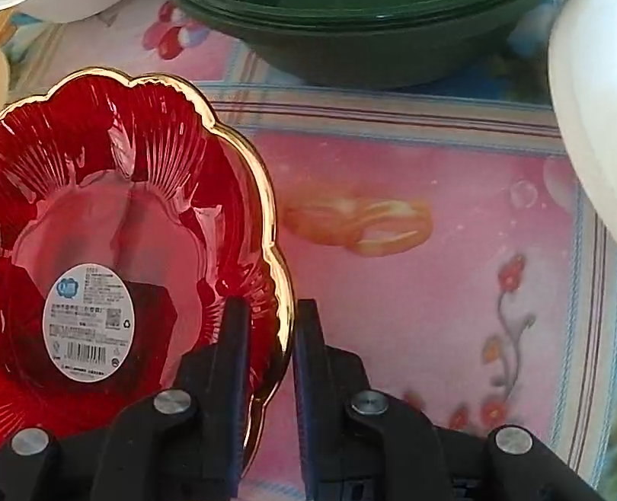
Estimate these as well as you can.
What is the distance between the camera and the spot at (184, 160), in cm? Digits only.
14.9

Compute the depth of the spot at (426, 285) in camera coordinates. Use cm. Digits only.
15.2

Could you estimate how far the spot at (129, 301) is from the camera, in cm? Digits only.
15.6

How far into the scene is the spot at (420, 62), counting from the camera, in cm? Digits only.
14.1

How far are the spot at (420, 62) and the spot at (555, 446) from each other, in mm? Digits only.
134

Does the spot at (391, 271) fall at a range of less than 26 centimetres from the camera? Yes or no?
Yes.

